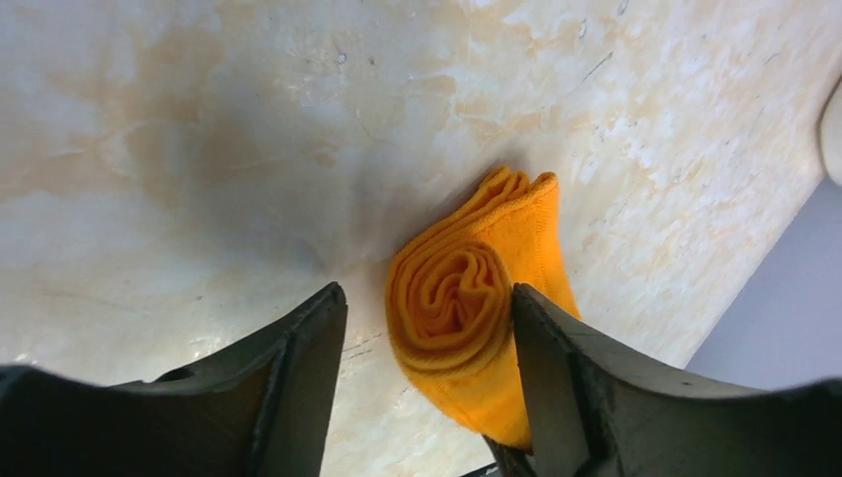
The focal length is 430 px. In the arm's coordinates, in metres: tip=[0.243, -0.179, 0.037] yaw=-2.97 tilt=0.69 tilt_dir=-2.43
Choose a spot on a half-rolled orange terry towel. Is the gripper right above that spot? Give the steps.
Half-rolled orange terry towel: pixel (490, 248)
Where the gripper would land: (428, 294)
Error right in the picture ≈ 0.024 m
Error up in the picture ≈ 0.012 m
Picture right, in the arm's axes = (cos(yaw), sin(yaw)) = (cos(-2.97), sin(-2.97)) = (-0.985, -0.171)
Picture up, in the arm's axes = (-sin(yaw), cos(yaw)) = (0.171, -0.985)
Move = error right * picture right + error up * picture up = 0.024 * (-0.985, -0.171) + 0.012 * (0.171, -0.985) = (-0.022, -0.016) m
Goal = tip + move = (0.243, -0.179) + (-0.022, -0.016) = (0.221, -0.195) m
Length of the move = sqrt((-0.022)^2 + (-0.016)^2) = 0.027 m
Lined up (within 0.02 m)? 0.027 >= 0.02, so no
